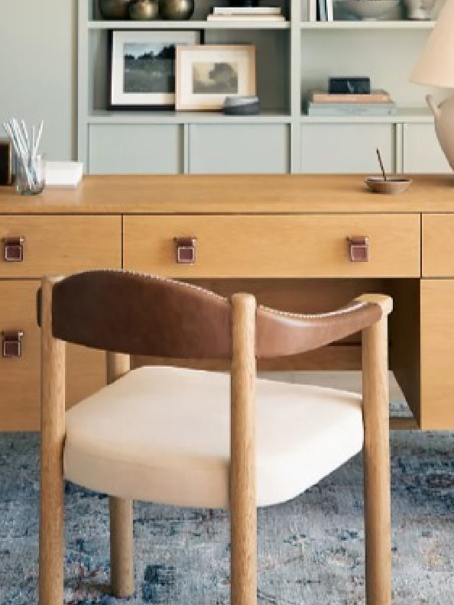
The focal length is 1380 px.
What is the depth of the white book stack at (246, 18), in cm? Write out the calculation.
Edge pixels: (206, 17), (285, 16)
Actual size ≈ 32.2 cm
Size in pixels = √((285 − 206)² + (17 − 16)²) = 79 px
Depth = focal length × actual size / size in pixels = 1380 × 32.2 / 79 = 562.5 cm
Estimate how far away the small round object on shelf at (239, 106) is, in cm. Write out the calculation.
Edge pixels: (223, 105), (259, 105)
Actual size ≈ 14.9 cm
Size in pixels = 259 − 223 = 36 px
Depth = focal length × actual size / size in pixels = 1380 × 14.9 / 36 = 571.2 cm
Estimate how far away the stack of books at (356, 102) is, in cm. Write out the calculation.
Edge pixels: (307, 104), (395, 103)
Actual size ≈ 36.1 cm
Size in pixels = √((395 − 307)² + (104 − 103)²) = 88 px
Depth = focal length × actual size / size in pixels = 1380 × 36.1 / 88 = 566.1 cm
